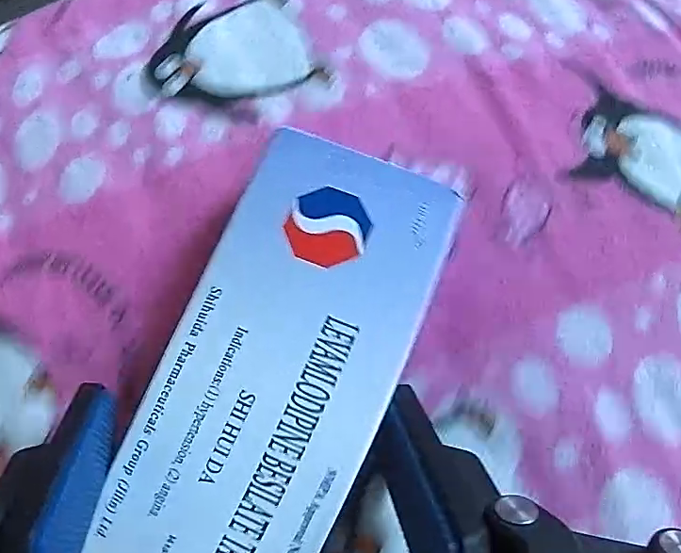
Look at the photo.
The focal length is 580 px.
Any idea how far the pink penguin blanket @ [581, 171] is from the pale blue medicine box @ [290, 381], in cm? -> 9.5 cm
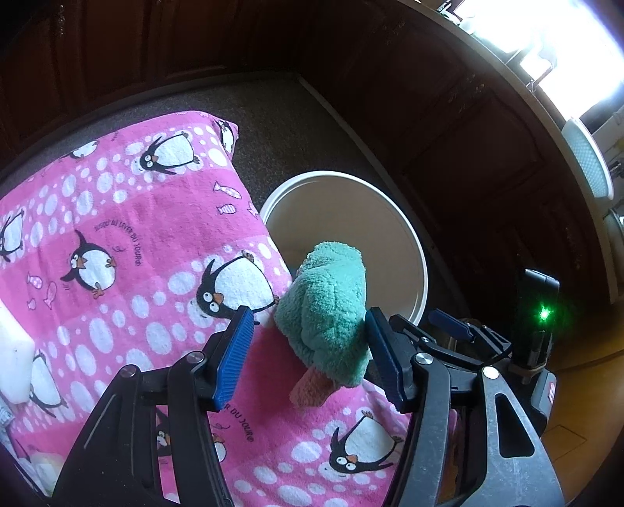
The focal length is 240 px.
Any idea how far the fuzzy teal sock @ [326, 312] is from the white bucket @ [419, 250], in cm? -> 29.8 cm
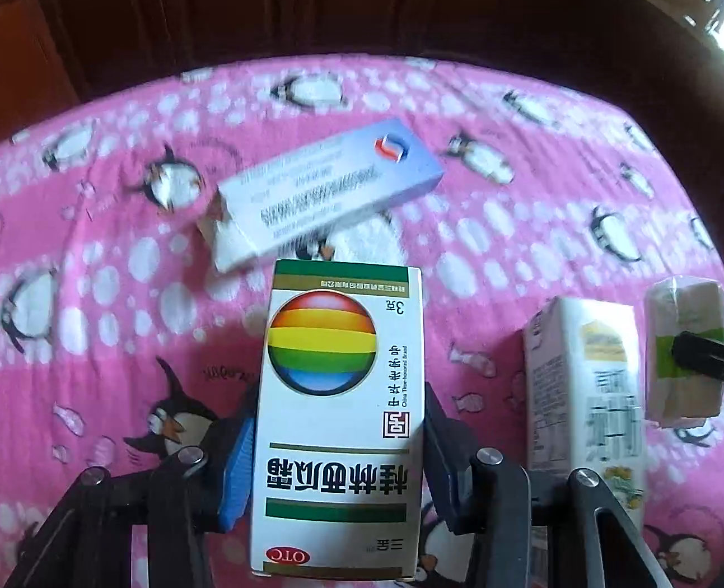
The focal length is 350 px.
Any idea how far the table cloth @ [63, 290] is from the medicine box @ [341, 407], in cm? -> 16.0 cm
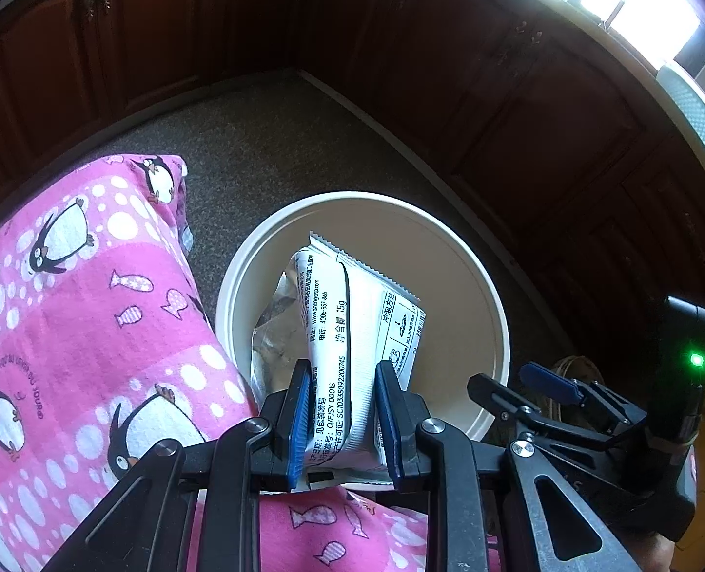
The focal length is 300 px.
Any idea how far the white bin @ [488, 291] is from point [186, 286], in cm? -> 27.0 cm
